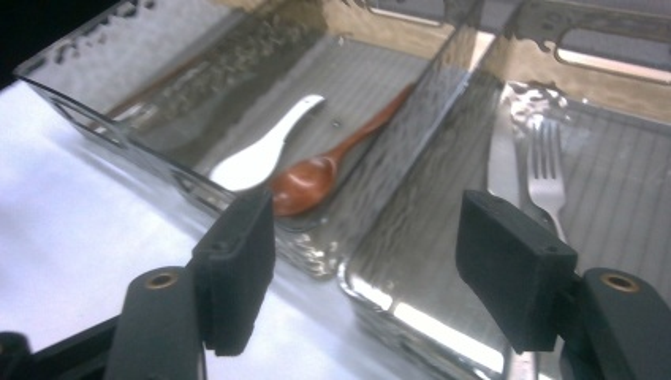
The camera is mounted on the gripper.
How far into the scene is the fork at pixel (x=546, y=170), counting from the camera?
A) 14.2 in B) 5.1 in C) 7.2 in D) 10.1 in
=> D
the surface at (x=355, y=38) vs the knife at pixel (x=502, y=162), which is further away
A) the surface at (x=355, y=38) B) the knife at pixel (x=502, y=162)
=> A
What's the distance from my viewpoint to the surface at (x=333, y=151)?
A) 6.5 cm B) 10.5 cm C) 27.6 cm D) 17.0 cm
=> C
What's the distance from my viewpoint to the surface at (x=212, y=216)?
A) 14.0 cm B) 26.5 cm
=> B
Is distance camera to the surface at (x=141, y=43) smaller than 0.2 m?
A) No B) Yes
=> A
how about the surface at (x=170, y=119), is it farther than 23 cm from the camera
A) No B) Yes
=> B
